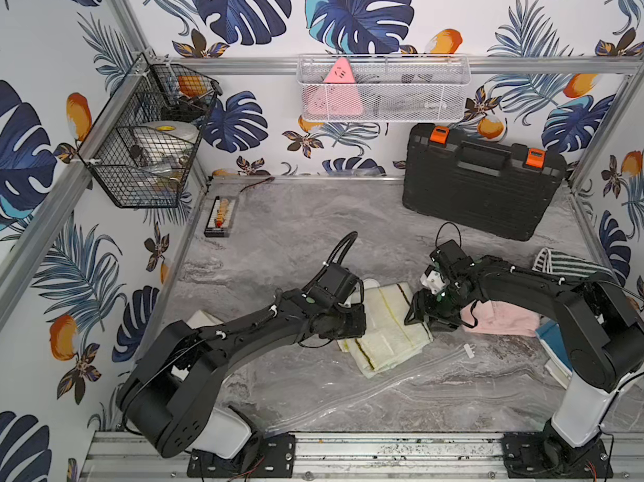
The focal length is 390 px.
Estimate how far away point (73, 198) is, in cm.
68.2
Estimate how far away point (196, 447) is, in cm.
53.9
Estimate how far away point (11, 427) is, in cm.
59.3
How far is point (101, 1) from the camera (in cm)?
81.0
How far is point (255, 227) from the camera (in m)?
1.119
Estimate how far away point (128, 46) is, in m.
0.896
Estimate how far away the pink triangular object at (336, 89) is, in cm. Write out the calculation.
Actual size ≈ 13.1 cm
Edges: (336, 60), (336, 118)
Apparent size = 118 - 60 = 58 px
Depth = focal length * actual size / apparent size = 390 * 13.1 / 58 = 88.1 cm
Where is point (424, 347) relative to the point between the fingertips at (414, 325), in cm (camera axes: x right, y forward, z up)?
1.7, -3.4, -4.0
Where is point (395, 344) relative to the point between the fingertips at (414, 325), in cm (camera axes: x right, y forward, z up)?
-4.8, -4.5, -2.9
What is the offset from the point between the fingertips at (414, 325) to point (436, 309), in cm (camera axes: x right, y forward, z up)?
3.6, -8.6, 5.8
